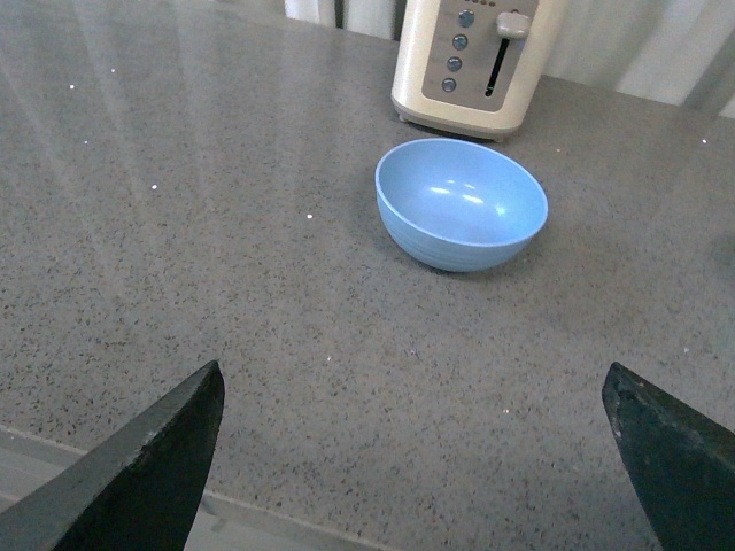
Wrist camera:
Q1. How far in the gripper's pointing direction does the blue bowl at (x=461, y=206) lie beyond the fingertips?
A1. In the pointing direction, the distance still to close between the jaws and the blue bowl at (x=461, y=206) is 12 inches.

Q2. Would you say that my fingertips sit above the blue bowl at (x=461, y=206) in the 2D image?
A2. No.

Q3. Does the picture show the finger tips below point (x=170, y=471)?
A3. No.

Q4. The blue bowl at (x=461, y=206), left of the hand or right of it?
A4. Compared with the jaws, the blue bowl at (x=461, y=206) is off to the right.

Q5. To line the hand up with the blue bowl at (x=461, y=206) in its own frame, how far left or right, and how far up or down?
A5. The sideways and vertical offset from the gripper's axis to the blue bowl at (x=461, y=206) is 3 inches right and 3 inches down.

